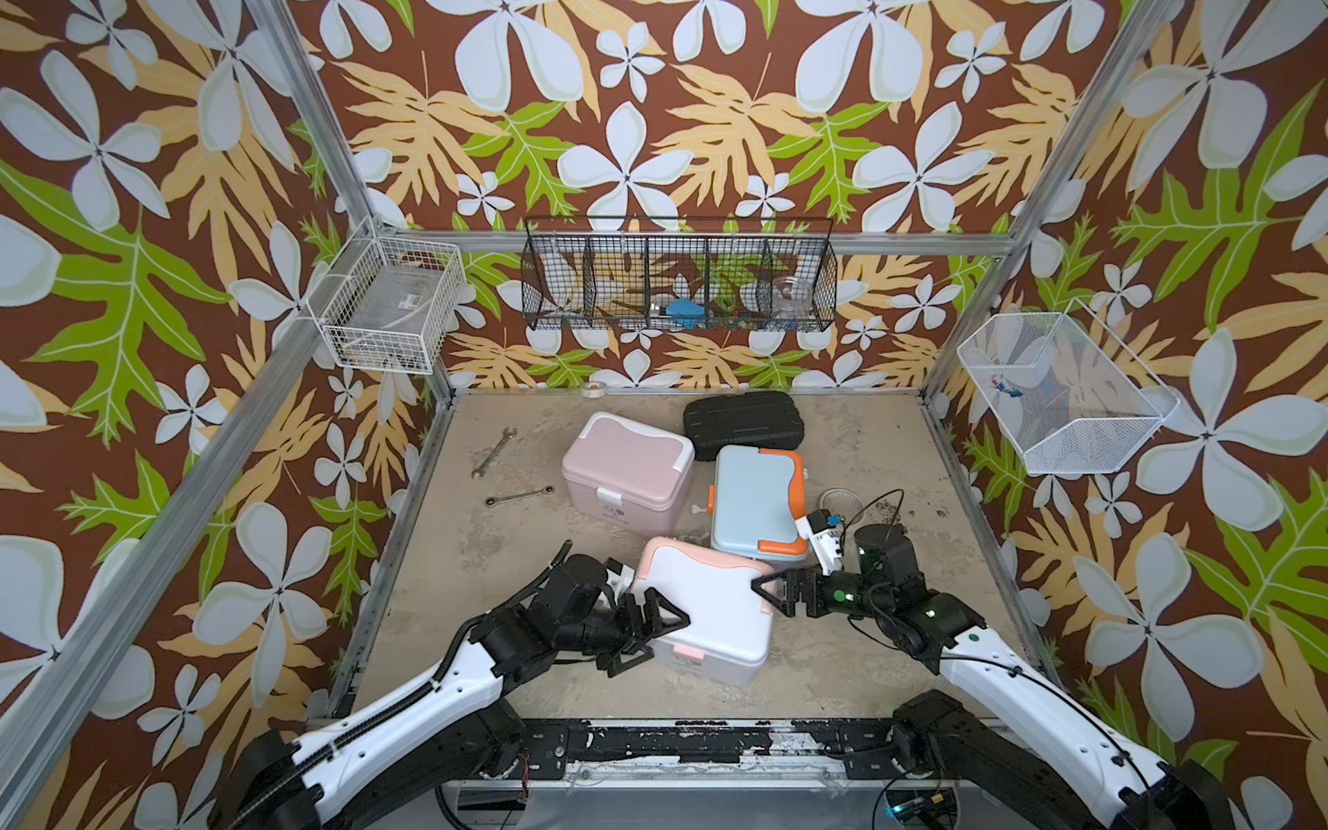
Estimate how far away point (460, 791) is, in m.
0.729
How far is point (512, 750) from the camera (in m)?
0.660
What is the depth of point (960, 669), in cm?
54.4
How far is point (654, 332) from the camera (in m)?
1.154
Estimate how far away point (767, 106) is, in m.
0.789
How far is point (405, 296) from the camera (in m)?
0.884
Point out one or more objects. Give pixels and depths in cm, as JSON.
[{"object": "white mesh basket", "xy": [1069, 393], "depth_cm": 83.5}, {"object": "small steel wrench", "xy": [490, 503], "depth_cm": 103.2}, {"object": "blue object in basket", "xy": [687, 313], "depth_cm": 96.0}, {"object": "white wire basket", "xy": [389, 304], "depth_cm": 87.2}, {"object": "black wire basket", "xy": [780, 273], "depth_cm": 98.9}, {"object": "large steel wrench", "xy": [476, 473], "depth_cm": 108.5}]
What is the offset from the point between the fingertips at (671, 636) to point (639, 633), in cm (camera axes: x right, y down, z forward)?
-4.4, -3.6, -8.6
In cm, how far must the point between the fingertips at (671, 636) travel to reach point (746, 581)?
13.8
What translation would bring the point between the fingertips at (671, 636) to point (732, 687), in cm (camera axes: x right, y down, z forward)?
10.0, 11.2, 7.8
